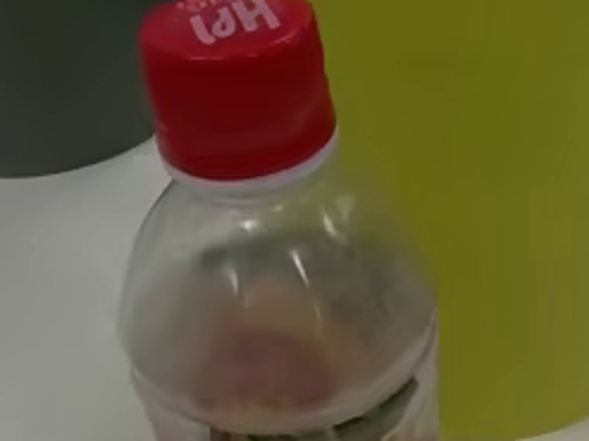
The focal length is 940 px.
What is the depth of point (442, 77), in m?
0.239
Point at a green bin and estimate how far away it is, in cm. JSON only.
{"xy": [521, 13], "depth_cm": 22.4}
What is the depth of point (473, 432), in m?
0.357
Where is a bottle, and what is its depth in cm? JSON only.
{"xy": [284, 370], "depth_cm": 17.5}
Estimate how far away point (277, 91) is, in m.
0.151
